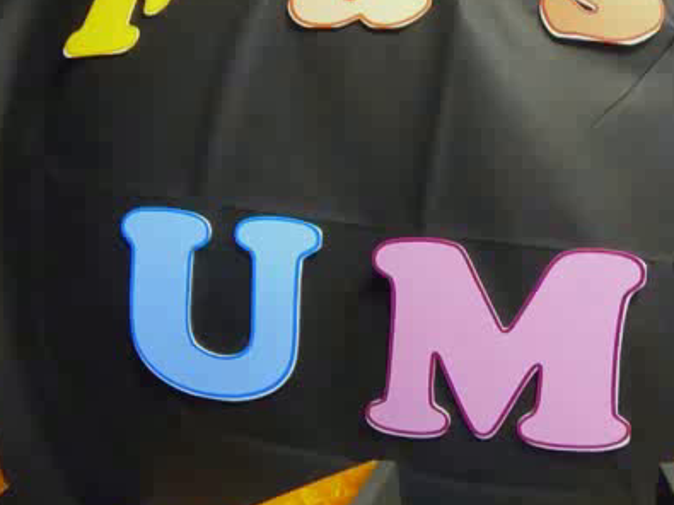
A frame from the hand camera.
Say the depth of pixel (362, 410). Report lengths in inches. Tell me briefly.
Along the camera's viewing axis, pixel (362, 410) is 28.2 in out.
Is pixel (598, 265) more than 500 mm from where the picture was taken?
yep
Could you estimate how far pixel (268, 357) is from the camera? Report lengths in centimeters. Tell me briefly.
The camera sees pixel (268, 357) at a depth of 75.3 cm.
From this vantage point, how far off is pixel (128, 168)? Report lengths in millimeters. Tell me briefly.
The distance between the lens and pixel (128, 168) is 824 mm.
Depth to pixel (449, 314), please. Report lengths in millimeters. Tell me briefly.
Along the camera's viewing axis, pixel (449, 314) is 677 mm out.
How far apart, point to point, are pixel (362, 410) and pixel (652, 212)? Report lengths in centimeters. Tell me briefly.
A straight line from pixel (362, 410) to pixel (652, 212) would be 49.0 cm long.
